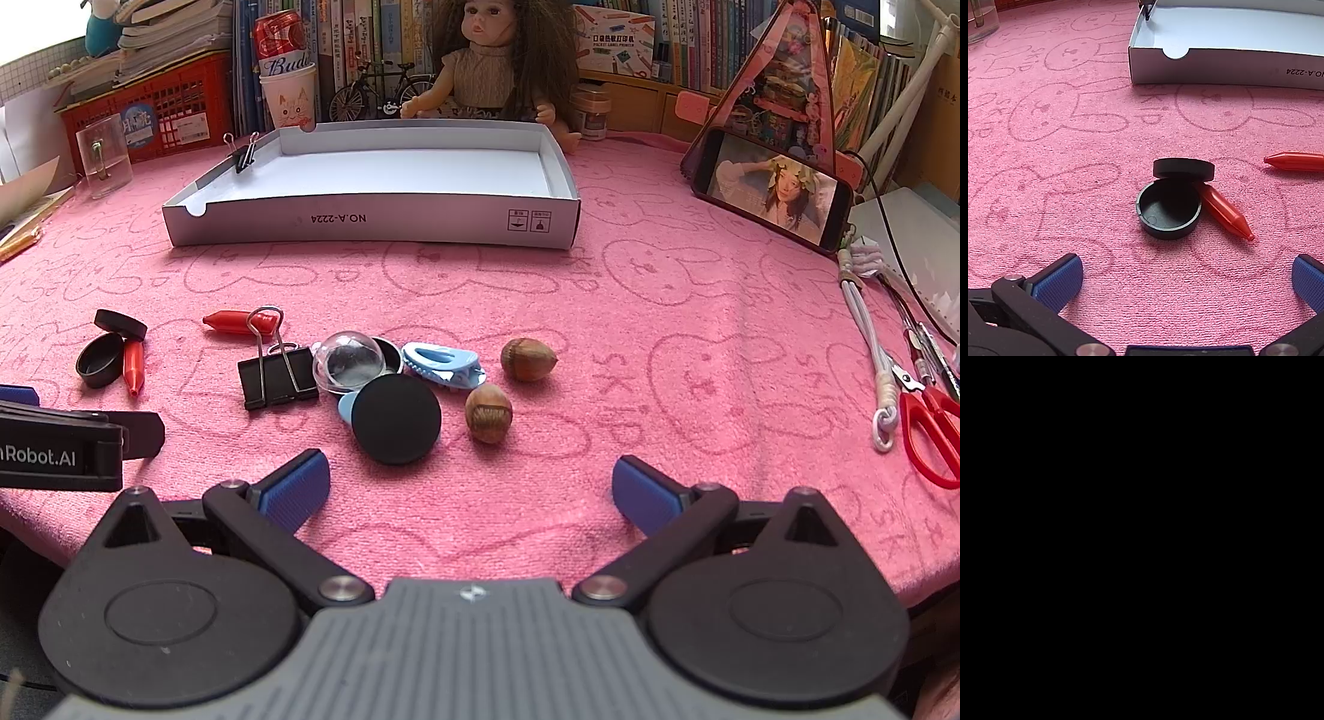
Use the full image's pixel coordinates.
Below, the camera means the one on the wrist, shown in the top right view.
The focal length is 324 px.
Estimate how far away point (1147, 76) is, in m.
0.26
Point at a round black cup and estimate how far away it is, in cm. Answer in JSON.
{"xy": [1169, 212], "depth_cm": 16.9}
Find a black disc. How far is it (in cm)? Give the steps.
Location: (1184, 170)
Edge pixels: (1153, 166), (1214, 172)
Apparent span = sqrt((1214 - 1153)^2 + (172 - 166)^2) = 61 px
Physical span: about 3.3 cm
Distance = focal length * physical span / apparent span = 324 * 3.3 / 61 = 17.5 cm
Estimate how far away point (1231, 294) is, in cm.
14.8
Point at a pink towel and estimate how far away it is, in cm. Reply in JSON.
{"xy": [1019, 150], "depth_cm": 21.2}
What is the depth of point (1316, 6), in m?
0.40
